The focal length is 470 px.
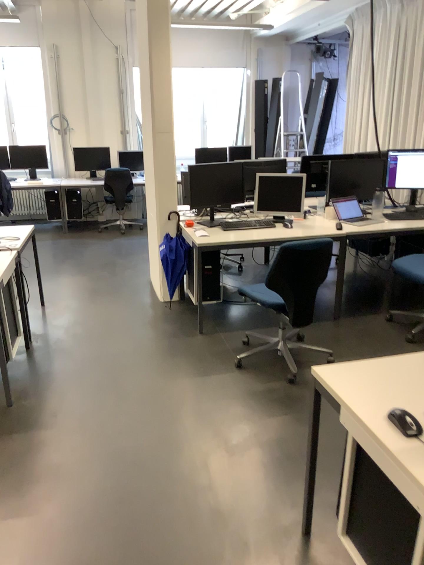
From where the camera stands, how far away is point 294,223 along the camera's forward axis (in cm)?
396

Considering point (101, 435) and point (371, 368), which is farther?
point (101, 435)

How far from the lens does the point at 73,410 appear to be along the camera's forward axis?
8.71 ft

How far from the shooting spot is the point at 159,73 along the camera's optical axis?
3.72m

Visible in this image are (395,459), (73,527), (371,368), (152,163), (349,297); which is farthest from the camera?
(349,297)

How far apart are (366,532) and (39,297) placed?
139 inches

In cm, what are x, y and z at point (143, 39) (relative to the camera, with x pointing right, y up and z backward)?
(-53, 186, -368)

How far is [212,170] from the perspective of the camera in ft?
13.0

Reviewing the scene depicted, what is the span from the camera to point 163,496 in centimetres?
204

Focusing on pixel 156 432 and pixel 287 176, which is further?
pixel 287 176

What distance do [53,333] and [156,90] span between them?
209cm

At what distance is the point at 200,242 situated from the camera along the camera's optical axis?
354 centimetres

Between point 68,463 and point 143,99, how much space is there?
2805 mm

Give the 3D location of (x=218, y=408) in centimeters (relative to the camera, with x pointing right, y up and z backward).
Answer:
(4, -75, -268)

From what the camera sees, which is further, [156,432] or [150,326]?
[150,326]

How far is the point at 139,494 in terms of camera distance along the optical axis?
2051mm

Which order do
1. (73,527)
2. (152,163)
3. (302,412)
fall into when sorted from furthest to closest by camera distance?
(152,163) > (302,412) > (73,527)

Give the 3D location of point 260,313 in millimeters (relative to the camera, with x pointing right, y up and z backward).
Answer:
(414, -310, -3920)

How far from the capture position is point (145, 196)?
409cm

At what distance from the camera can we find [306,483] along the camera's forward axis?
1.86m

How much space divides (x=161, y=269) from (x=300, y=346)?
1.46m

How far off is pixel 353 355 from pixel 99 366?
1.74 meters

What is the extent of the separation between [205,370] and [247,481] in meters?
1.06
